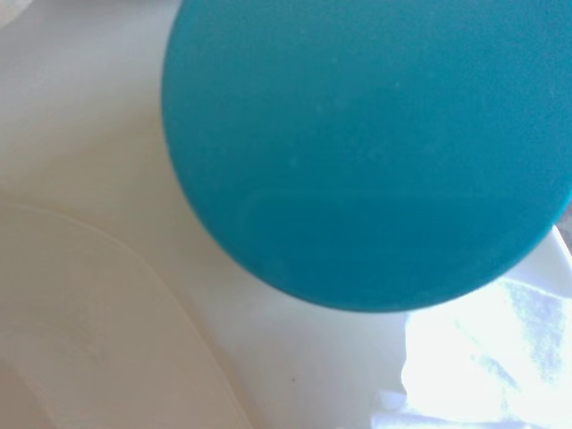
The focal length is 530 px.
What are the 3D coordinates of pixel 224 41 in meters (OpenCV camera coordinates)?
(-0.011, -0.029, 0.090)

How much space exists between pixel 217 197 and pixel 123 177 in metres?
0.090

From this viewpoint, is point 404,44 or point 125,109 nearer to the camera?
point 404,44

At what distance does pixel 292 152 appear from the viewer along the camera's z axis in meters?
0.089

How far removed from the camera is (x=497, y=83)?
0.290 feet

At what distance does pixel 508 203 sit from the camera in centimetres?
8.9

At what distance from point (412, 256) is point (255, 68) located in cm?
4.1

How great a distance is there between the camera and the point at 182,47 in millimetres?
90

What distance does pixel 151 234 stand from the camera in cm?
17.0

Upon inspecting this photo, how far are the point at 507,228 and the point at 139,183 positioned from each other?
11.7 cm

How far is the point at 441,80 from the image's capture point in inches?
3.48

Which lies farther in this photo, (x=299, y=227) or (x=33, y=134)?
(x=33, y=134)

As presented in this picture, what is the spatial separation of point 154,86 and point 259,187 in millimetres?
96

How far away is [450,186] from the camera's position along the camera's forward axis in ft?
0.291

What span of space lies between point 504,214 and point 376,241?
0.021m

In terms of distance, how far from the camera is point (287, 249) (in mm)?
90

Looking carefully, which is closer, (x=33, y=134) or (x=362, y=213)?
(x=362, y=213)

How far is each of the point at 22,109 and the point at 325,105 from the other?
0.397 feet

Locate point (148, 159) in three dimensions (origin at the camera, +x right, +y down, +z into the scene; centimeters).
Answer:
(-4.6, -1.8, 17.0)

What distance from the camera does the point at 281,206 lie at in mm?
90

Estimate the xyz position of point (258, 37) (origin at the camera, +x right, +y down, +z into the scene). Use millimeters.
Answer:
(-6, -30, 89)
